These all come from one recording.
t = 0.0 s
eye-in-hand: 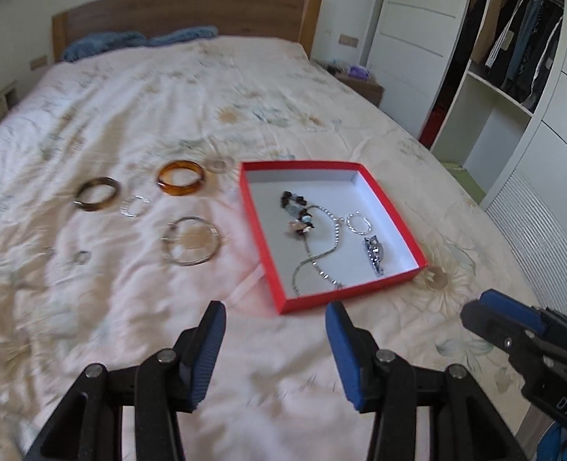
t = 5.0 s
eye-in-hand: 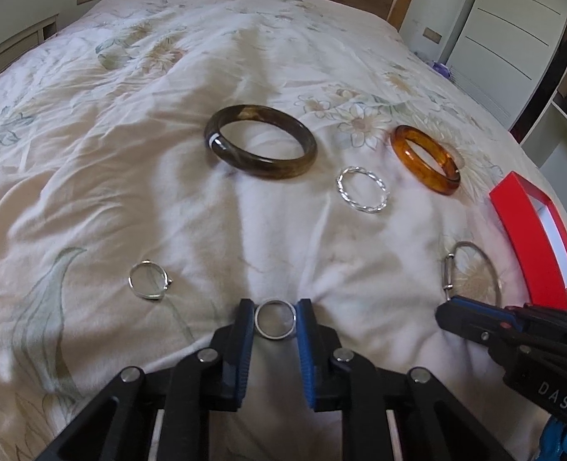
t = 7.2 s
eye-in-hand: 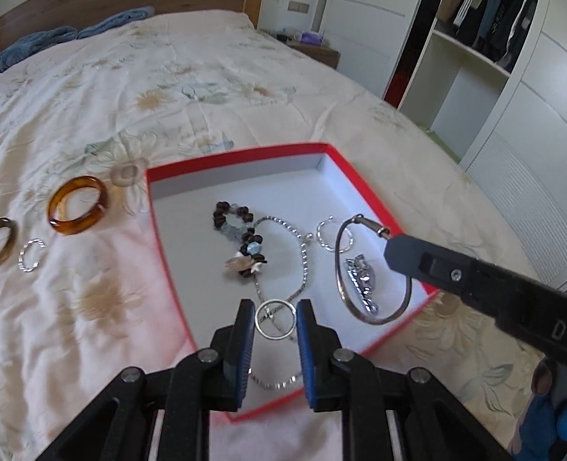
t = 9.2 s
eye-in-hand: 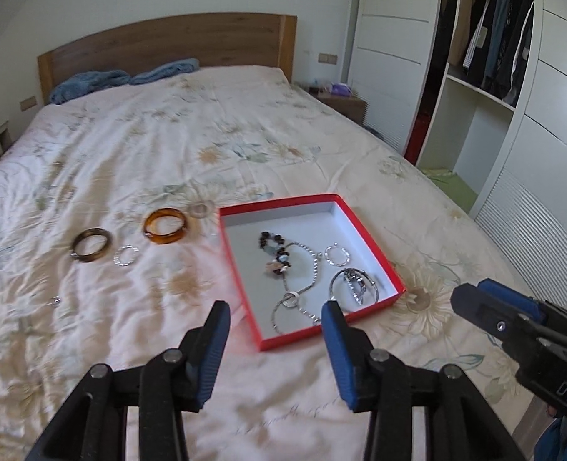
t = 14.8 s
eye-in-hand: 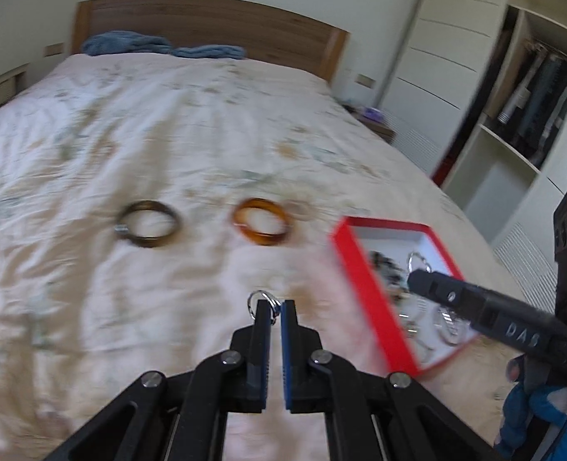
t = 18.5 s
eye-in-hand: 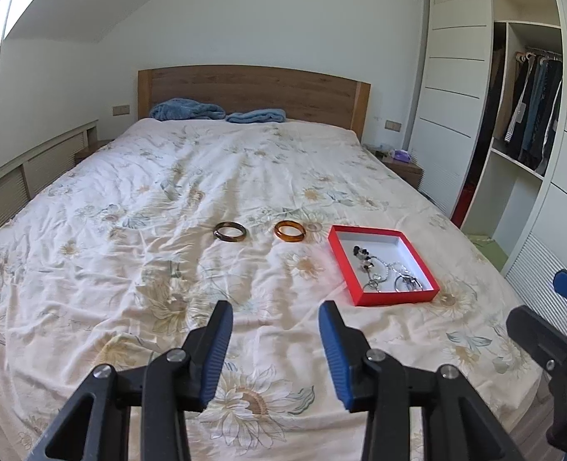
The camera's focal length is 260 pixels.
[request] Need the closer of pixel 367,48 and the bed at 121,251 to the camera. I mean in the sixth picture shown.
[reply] For pixel 367,48 versus the bed at 121,251, closer to the camera is the bed at 121,251.
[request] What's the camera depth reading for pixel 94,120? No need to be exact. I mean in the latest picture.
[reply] Pixel 94,120 sits 163 cm from the camera.
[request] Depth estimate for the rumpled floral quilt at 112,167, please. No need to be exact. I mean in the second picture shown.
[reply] Looking through the camera, the rumpled floral quilt at 112,167 is about 11 cm away.
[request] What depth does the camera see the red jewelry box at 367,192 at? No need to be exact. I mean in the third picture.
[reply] Along the camera's viewing axis, the red jewelry box at 367,192 is 26 cm out.
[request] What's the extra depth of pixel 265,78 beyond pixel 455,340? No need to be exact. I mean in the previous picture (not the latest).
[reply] The distance from the camera to pixel 265,78 exceeds that to pixel 455,340 by 83 cm.
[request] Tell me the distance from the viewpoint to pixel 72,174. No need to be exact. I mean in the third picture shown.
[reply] The camera is separated from pixel 72,174 by 23 cm.
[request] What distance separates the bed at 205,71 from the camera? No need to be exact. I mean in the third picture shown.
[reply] The camera sees the bed at 205,71 at a depth of 48 cm.
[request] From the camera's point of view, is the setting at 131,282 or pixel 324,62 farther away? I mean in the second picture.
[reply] Out of pixel 324,62 and the setting at 131,282, the one further from the camera is pixel 324,62.
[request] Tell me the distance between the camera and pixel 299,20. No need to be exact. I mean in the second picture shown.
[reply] Relative to the camera, pixel 299,20 sits at a depth of 55 cm.
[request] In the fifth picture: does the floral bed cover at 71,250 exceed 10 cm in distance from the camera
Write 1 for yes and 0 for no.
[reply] 1
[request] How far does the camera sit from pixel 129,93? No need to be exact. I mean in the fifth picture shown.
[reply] The distance between the lens and pixel 129,93 is 61 cm.
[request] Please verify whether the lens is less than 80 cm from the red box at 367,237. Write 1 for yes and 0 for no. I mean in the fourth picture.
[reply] 1
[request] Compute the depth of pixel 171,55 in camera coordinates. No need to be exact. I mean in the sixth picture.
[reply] Relative to the camera, pixel 171,55 sits at a depth of 152 cm.
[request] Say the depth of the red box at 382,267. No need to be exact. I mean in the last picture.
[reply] The red box at 382,267 appears at a camera distance of 54 cm.
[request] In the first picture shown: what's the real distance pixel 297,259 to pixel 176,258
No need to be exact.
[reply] The straight-line distance between pixel 297,259 and pixel 176,258 is 14 cm.
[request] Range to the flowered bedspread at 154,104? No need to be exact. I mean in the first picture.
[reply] The flowered bedspread at 154,104 appears at a camera distance of 54 cm.
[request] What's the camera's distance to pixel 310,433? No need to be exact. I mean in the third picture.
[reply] The photo places pixel 310,433 at a depth of 13 cm.
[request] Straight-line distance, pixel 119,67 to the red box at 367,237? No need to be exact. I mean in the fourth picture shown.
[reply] Measured in 3D, the distance from pixel 119,67 to the red box at 367,237 is 178 cm.
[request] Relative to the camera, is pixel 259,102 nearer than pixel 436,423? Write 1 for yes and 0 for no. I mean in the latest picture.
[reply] 0
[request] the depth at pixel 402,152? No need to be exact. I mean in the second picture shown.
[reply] The range from the camera to pixel 402,152 is 18 cm.
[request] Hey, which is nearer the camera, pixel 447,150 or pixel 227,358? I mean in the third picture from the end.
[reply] The nearer to the camera, of pixel 447,150 and pixel 227,358, is pixel 227,358.
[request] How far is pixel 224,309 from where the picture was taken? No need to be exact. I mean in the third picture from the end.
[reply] The z-distance from the camera to pixel 224,309 is 11 cm.
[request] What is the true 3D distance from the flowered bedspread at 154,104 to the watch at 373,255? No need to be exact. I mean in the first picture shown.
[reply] Taking depth into account, the flowered bedspread at 154,104 and the watch at 373,255 are 61 cm apart.
